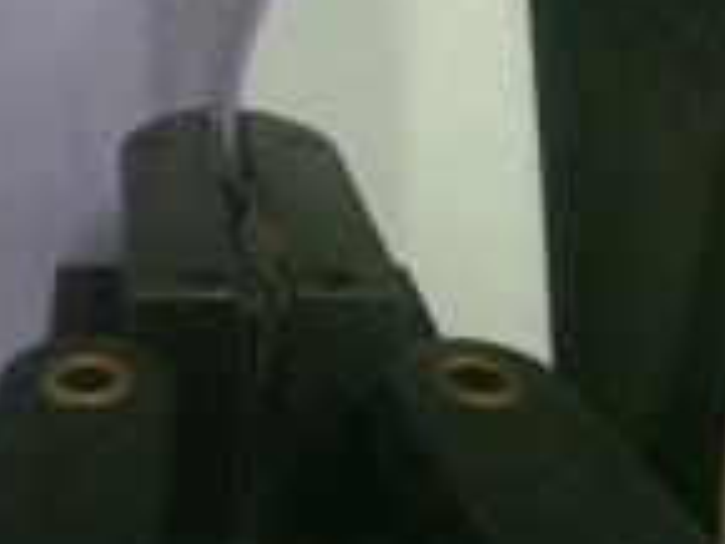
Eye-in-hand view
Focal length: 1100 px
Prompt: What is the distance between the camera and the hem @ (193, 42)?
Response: Roughly 13.9 cm.

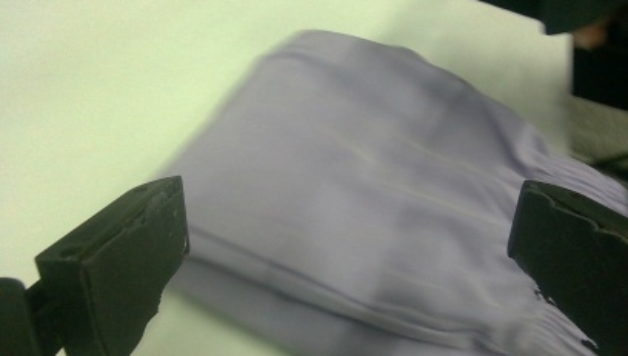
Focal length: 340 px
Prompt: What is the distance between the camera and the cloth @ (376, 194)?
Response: Roughly 19.8 cm.

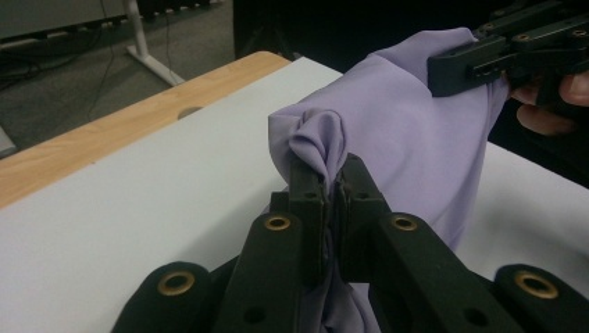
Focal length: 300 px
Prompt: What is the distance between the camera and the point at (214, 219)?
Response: Roughly 30.6 cm.

